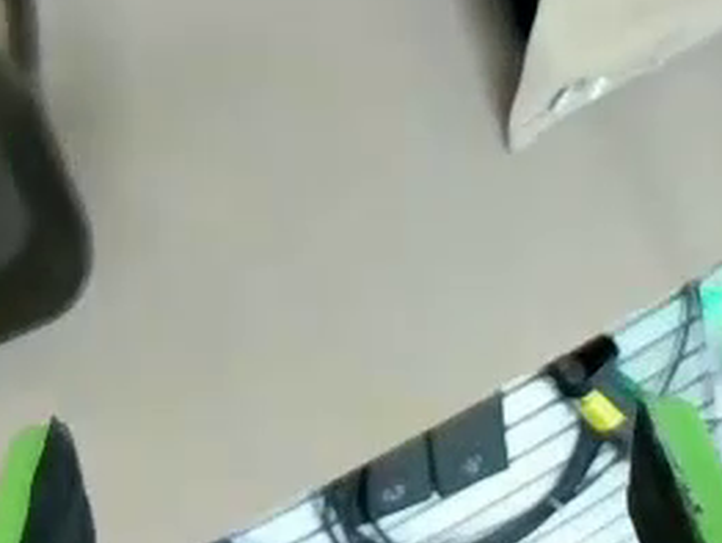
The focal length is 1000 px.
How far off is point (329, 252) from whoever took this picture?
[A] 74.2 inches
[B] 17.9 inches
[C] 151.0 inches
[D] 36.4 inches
[B]
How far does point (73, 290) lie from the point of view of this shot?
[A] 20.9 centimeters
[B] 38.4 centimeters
[B]
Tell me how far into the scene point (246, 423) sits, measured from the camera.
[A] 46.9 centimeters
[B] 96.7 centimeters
[A]
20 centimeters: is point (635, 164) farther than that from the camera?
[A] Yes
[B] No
[A]
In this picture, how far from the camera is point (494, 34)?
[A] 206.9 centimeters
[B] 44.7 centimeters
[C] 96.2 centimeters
[B]
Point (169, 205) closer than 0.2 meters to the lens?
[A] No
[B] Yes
[A]
